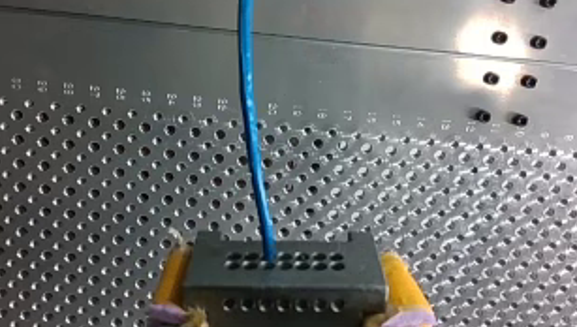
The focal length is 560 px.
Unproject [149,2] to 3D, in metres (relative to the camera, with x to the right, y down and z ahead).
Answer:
(-0.104, -0.120, 0.426)

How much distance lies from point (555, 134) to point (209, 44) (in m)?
0.28

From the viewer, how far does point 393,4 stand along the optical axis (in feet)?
1.41

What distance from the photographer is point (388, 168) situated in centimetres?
46.6

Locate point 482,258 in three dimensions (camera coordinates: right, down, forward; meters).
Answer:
(0.167, 0.082, 0.491)

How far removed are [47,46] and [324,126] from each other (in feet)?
0.72

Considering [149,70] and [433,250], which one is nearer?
[149,70]

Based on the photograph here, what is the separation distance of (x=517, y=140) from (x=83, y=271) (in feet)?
1.25

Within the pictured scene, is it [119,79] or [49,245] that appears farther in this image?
[49,245]

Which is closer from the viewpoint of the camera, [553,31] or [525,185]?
[553,31]

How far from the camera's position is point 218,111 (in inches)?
17.70

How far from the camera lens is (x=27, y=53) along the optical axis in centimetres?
43.4

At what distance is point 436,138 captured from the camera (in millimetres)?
460

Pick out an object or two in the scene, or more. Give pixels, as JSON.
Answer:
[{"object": "blue cable", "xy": [250, 104]}, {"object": "dark grey connector", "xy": [280, 271]}]

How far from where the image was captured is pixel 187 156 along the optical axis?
0.46 meters

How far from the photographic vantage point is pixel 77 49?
0.43 meters

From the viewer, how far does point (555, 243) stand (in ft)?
1.60

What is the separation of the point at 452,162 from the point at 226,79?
0.20 metres
